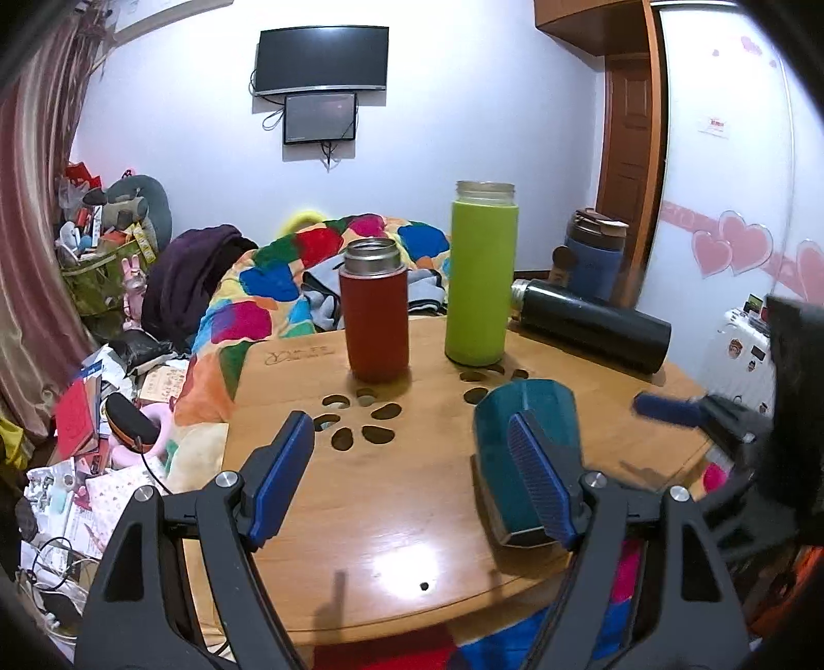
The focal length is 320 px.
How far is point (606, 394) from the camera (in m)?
0.277
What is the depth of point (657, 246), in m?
1.177
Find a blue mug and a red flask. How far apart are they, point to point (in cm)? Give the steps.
Blue mug: at (591, 257), depth ~ 34.0 cm
Red flask: at (376, 308), depth ~ 26.3 cm
Offset in the image plane ~ 26.2 cm
Depth offset = 34.0 - 26.3 = 7.7 cm
Total distance = sqrt(offset in the image plane**2 + depth offset**2) = sqrt(26.2**2 + 7.7**2) = 27.3 cm
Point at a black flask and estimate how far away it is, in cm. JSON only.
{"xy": [586, 324], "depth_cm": 32.6}
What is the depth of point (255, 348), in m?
0.358
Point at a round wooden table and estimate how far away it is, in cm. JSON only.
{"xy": [401, 493], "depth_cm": 19.6}
